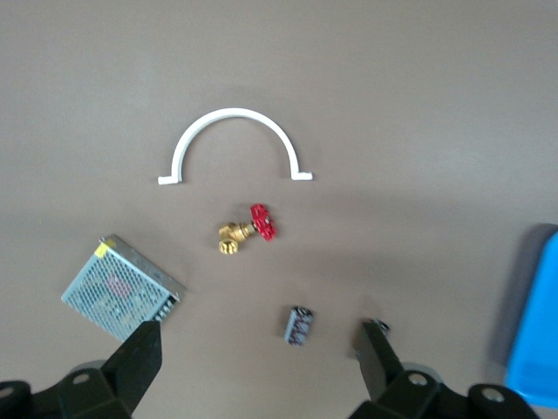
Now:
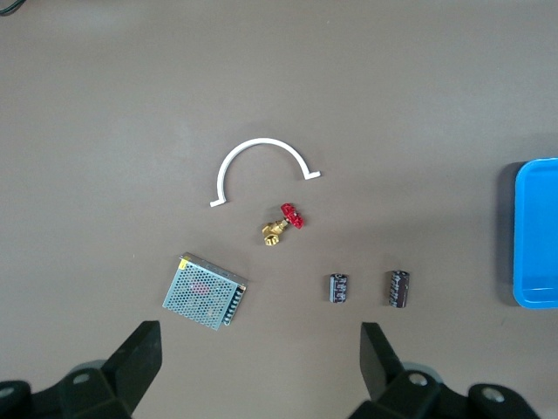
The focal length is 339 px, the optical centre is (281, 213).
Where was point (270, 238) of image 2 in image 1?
[227, 244]
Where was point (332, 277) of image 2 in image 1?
[294, 310]
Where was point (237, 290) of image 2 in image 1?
[168, 299]
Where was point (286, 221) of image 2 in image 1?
[253, 226]
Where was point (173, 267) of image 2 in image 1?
[89, 250]
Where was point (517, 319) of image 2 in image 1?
hidden
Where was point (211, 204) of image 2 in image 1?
[160, 180]
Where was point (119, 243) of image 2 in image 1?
[23, 200]
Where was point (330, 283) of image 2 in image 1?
[289, 317]
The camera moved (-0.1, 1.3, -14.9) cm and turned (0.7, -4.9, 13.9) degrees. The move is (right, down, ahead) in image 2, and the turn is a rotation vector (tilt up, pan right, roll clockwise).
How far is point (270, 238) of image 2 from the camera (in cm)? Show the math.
Match in image 1: (227, 244)
Lens distortion: small
Without the rotation = (227, 244) rotated by (-0.7, 4.9, -13.9) degrees = (265, 256)
Shift in y = 256 − 238 = 18 px
Pixels from centre = 256 − 213 = 43 px
Depth = (focal length × move down − pixels from centre × move ahead) / shift = (339 × 1.3 − 43 × (-14.9)) / 18 = (440.7 − (-640.7)) / 18 = 1081.4 / 18 = 60.1 cm
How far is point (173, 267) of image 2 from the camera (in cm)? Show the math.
Match in image 1: (89, 250)
Lens distortion: small
Without the rotation = (89, 250) rotated by (-0.7, 4.9, -13.9) degrees = (139, 292)
Shift in x = 139 − 173 = -34 px
Pixels from centre = 139 − 281 = -142 px
Depth = (focal length × move right − pixels from centre × move ahead) / shift = (339 × (-0.1) − (-142) × (-14.9)) / (-34) = (-33.9 − 2115.8) / (-34) = -2149.7 / (-34) = 63.2 cm
